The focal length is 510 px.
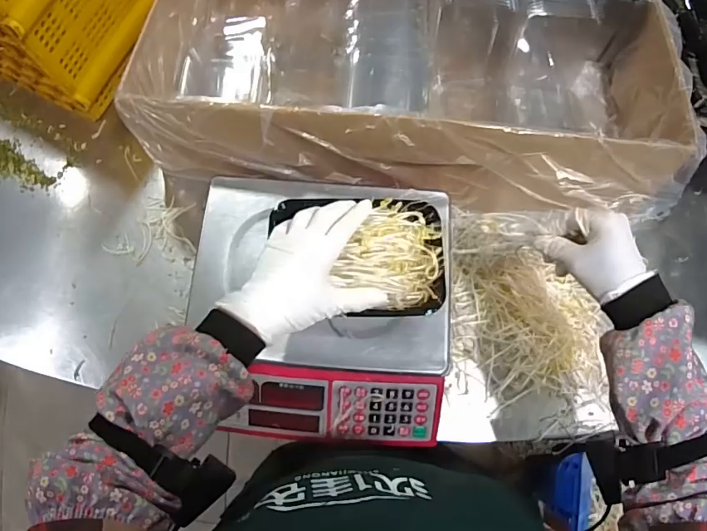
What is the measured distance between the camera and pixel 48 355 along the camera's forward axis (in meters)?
0.647

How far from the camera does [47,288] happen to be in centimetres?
68.2

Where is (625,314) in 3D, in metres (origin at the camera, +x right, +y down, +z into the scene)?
(0.240, 0.052, 0.408)

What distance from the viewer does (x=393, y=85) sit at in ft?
2.433

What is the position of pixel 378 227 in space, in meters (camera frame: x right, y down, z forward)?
(0.025, -0.038, 0.515)

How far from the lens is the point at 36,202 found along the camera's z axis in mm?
720

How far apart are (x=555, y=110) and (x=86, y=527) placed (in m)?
0.789

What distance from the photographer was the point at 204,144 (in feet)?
1.960

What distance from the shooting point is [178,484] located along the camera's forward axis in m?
0.382

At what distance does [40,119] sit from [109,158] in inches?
7.51

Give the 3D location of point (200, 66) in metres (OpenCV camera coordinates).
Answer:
(-0.249, -0.312, 0.748)

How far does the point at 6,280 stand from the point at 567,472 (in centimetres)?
86.8

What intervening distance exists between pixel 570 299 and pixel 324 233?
0.359m

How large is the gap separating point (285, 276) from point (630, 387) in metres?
0.320

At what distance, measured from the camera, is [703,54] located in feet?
1.989

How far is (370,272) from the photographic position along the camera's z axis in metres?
0.499

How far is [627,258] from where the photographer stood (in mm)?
401
